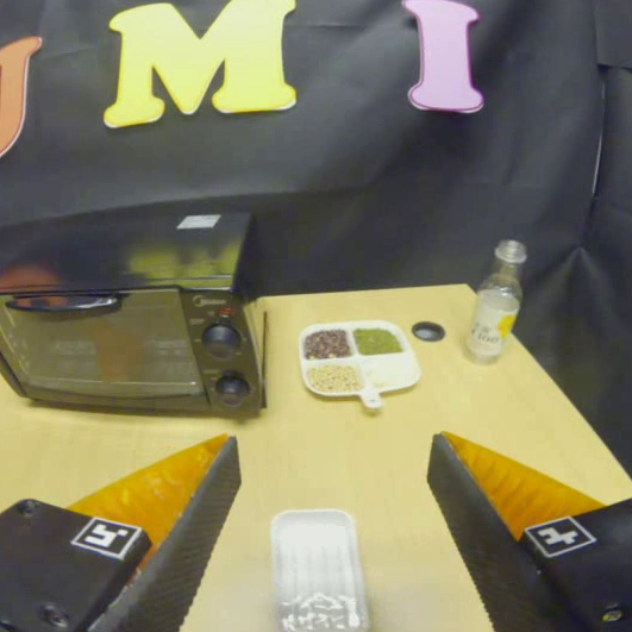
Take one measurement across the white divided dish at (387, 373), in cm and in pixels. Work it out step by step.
Physical size: about 16.1 cm
Edge pixels: (300, 364), (418, 364)
Size in pixels = 418 - 300 = 118 px
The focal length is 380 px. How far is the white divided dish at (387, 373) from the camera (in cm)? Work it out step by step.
Depth = focal length * physical size / size in pixels = 380 * 16.1 / 118 = 51.8 cm
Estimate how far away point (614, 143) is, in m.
0.652
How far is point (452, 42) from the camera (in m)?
0.577
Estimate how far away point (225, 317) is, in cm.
34.1
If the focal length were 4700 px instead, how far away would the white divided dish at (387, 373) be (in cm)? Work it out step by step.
Depth = focal length * physical size / size in pixels = 4700 * 16.1 / 118 = 641.3 cm
